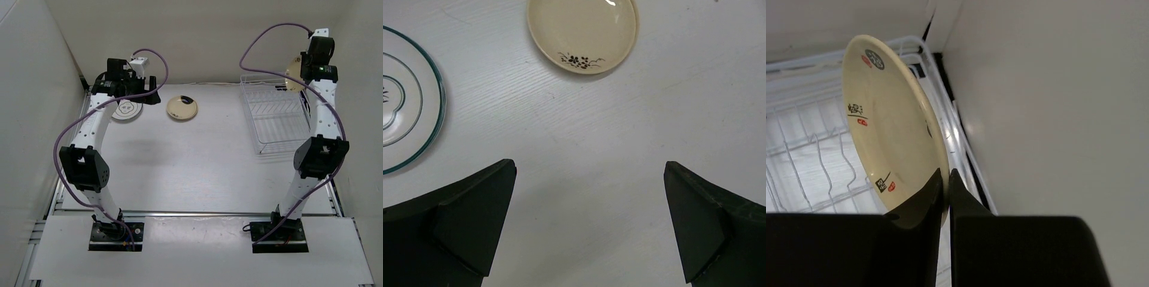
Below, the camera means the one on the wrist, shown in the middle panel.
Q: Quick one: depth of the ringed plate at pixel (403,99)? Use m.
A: By my estimate, the ringed plate at pixel (403,99) is 0.327 metres from the camera.
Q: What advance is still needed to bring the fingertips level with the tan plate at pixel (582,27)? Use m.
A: Along where the gripper points, the separation between its tips and the tan plate at pixel (582,27) is 0.278 metres.
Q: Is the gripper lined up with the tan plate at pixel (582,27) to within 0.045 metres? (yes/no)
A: No
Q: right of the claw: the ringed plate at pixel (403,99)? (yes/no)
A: No
